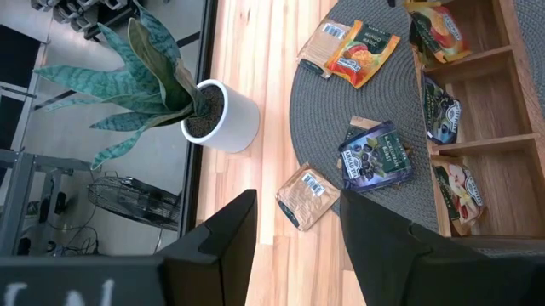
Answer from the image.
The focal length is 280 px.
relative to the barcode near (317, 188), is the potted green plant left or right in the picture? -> left
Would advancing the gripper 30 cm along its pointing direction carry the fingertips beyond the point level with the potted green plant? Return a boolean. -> true
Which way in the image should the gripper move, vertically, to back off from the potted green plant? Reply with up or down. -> down
